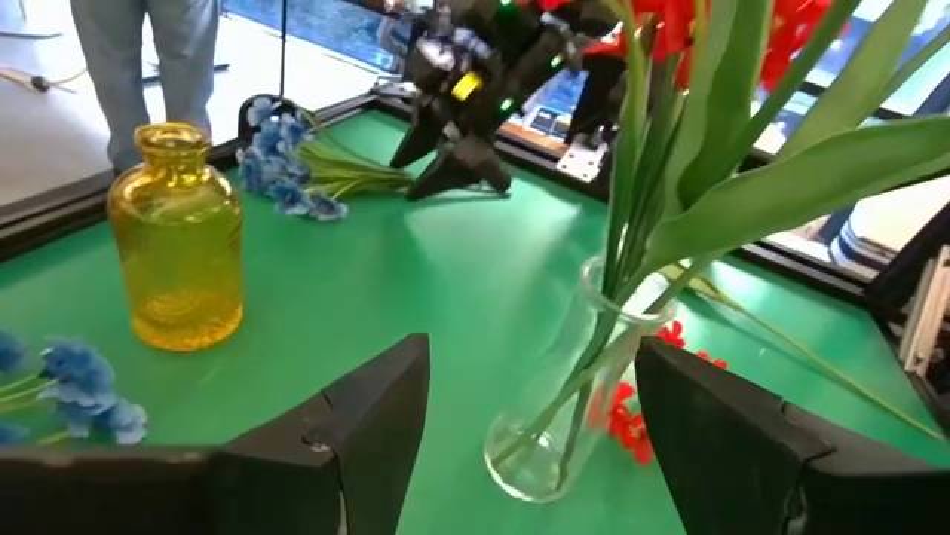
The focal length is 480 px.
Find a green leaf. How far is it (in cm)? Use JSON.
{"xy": [750, 216], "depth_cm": 14.1}
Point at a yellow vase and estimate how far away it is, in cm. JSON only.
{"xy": [175, 216], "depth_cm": 25.5}
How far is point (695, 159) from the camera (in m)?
0.154
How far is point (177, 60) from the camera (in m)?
1.445
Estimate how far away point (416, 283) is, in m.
0.424
